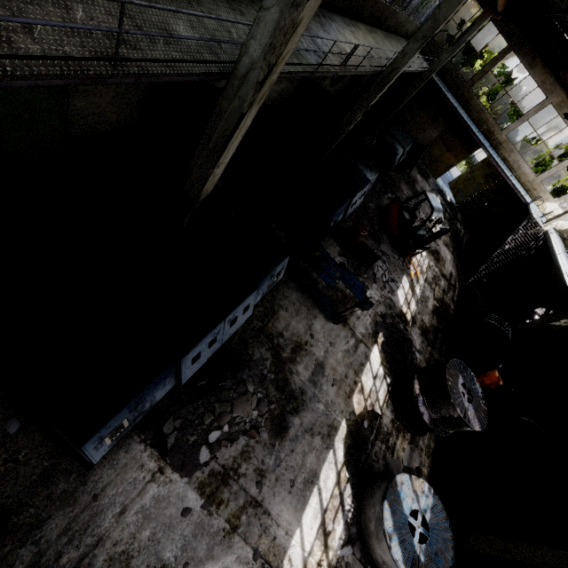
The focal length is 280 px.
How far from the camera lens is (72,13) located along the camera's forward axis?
3064 millimetres

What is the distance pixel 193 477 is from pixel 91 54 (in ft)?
21.5

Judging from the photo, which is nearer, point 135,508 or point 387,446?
point 135,508

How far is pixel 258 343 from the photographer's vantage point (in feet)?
24.3

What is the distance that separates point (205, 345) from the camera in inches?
194

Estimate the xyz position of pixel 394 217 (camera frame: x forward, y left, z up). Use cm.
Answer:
(1404, -546, 327)

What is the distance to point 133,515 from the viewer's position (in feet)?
15.4

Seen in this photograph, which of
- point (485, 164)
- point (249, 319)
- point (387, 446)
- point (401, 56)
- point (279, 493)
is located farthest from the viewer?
point (485, 164)

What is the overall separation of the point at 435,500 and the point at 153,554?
650 cm

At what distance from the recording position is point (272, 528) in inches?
228

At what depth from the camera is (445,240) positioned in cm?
1872

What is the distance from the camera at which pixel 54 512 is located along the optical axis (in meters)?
4.21

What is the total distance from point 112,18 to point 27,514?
671 centimetres

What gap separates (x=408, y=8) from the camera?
583 inches

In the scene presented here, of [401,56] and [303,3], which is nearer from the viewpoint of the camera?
[303,3]

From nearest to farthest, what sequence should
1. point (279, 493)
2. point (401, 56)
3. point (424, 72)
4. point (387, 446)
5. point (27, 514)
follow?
point (27, 514) < point (279, 493) < point (387, 446) < point (401, 56) < point (424, 72)

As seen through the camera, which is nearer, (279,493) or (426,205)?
(279,493)

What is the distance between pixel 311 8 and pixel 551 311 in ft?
69.6

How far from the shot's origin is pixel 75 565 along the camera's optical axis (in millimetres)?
4117

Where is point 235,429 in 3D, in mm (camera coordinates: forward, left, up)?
(6016, 1025, -3074)

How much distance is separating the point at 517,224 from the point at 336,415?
23.4 meters

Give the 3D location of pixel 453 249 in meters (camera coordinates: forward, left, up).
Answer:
(18.80, -11.19, 2.26)

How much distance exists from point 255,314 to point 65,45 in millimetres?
6014
